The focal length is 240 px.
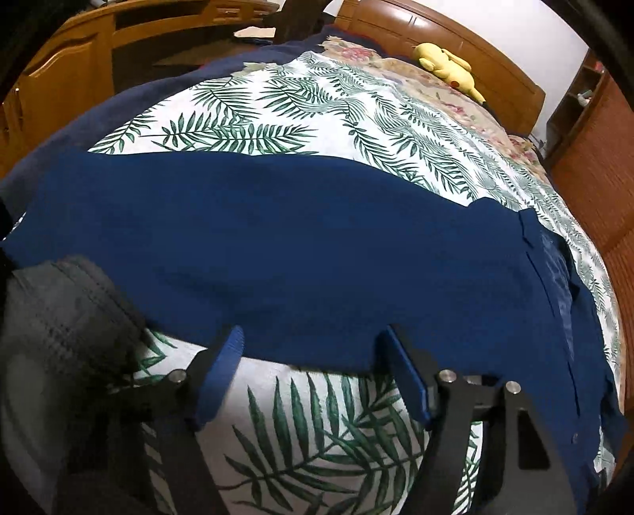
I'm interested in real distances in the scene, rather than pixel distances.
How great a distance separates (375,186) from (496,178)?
0.41m

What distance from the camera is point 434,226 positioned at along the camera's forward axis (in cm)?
16.5

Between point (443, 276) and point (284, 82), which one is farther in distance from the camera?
point (284, 82)

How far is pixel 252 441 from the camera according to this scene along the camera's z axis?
0.09 metres

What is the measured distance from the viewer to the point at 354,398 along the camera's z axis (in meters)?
0.11

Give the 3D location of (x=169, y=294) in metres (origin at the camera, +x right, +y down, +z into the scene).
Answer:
(-0.072, 0.015, 0.105)

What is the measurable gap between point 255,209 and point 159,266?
0.07 m

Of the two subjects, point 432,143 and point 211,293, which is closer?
point 211,293

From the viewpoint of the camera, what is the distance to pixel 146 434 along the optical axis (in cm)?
6.5

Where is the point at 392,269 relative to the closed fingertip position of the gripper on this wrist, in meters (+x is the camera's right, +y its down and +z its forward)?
(0.046, -0.031, 0.008)

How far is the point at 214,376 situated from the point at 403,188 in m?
0.17

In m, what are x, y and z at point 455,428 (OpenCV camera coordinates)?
(0.038, 0.045, 0.047)

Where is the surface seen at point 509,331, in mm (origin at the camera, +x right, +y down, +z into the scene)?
(140, 49, 129)

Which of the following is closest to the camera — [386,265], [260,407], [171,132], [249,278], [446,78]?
[260,407]

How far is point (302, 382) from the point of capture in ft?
0.35

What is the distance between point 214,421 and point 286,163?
16.4 cm

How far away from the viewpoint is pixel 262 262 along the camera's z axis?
0.12 metres

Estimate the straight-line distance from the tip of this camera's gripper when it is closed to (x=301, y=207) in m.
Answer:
0.07

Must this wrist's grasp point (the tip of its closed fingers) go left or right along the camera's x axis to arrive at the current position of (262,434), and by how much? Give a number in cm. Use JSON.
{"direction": "left", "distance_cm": 2.4}

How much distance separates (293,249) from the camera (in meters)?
0.13

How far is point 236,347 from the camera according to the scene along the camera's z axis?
0.321 ft

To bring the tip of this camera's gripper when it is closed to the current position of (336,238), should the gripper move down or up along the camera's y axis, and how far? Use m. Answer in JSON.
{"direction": "up", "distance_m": 0.049}

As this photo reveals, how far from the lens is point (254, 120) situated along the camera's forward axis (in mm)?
225

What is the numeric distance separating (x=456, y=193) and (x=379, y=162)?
11.8cm

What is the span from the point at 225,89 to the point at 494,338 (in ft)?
1.33

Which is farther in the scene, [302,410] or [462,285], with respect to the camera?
[462,285]

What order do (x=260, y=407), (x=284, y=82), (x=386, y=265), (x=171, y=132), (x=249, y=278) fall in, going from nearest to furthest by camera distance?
(x=260, y=407)
(x=249, y=278)
(x=386, y=265)
(x=171, y=132)
(x=284, y=82)
